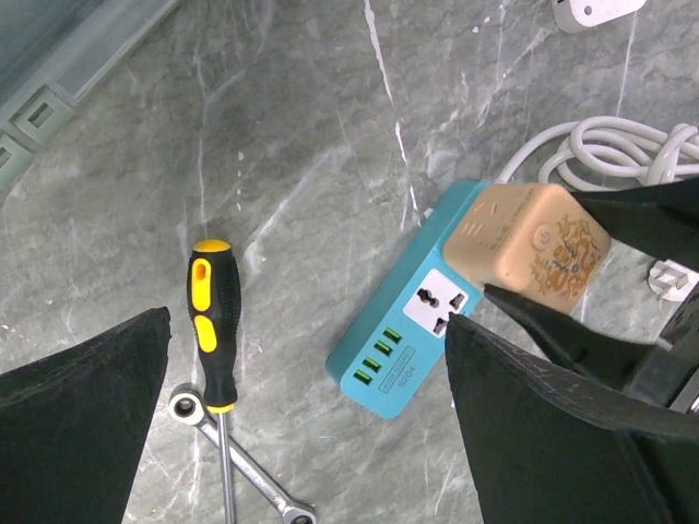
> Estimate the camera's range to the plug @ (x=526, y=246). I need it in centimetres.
23.6 centimetres
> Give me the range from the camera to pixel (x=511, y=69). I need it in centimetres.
32.2 centimetres
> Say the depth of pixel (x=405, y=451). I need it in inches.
13.5 inches
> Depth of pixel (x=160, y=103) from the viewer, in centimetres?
25.9 centimetres
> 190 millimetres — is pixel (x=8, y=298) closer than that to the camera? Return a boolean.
False
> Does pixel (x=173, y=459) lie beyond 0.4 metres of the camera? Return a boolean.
False
